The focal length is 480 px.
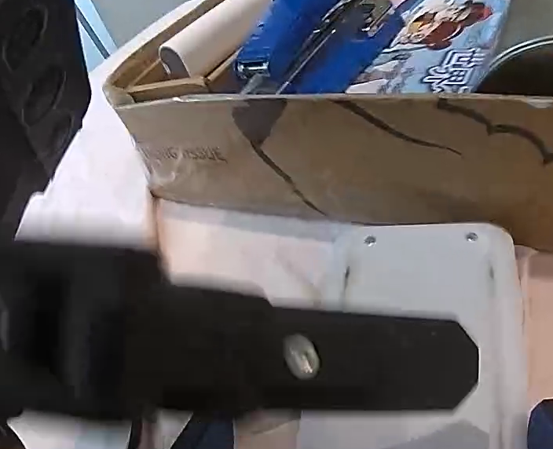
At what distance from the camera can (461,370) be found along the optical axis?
82 mm

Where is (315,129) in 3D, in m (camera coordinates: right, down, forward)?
(0.014, -0.036, 0.182)

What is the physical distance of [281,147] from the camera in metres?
0.202

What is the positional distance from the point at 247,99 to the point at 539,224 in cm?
12.1

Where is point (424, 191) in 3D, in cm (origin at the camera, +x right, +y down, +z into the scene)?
(5.4, -1.3, 17.4)

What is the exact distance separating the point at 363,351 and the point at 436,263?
0.097 m

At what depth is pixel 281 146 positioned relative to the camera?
202 millimetres

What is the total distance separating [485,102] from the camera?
130 millimetres

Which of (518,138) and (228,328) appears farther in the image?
(518,138)

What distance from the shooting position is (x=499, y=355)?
0.131m

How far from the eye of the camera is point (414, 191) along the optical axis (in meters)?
0.178

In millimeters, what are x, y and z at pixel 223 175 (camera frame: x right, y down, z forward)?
(-27, -25, 244)

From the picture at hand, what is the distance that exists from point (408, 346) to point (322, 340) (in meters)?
0.017

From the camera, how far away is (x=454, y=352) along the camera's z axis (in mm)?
83

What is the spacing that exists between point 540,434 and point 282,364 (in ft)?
0.231

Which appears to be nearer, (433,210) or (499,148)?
(499,148)

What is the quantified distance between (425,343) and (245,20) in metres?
0.285

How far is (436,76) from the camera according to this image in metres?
0.219

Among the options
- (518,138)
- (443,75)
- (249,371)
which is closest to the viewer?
(249,371)

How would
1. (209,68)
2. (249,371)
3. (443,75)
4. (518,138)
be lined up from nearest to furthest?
(249,371)
(518,138)
(443,75)
(209,68)

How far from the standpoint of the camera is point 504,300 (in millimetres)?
142

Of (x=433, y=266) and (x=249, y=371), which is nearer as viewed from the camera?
(x=249, y=371)

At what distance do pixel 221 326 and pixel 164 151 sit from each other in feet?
0.682
